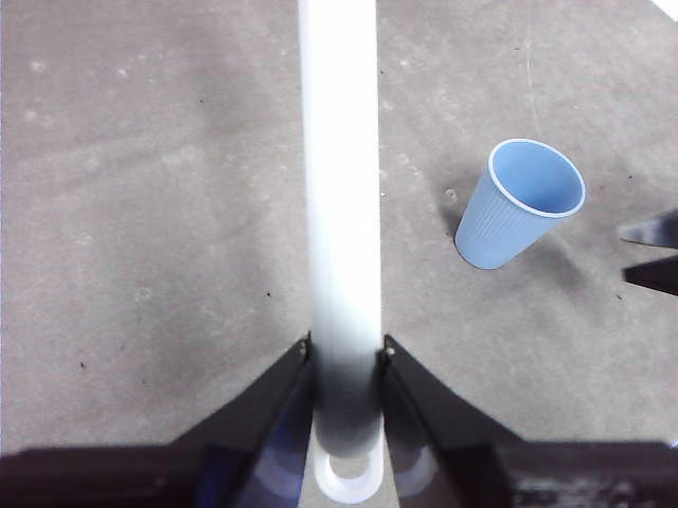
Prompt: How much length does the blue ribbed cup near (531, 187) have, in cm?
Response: Roughly 11.8 cm at its longest.

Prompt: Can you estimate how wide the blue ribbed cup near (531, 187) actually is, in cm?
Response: Approximately 7.3 cm.

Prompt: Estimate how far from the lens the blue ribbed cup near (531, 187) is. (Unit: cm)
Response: The depth is 45.9 cm.

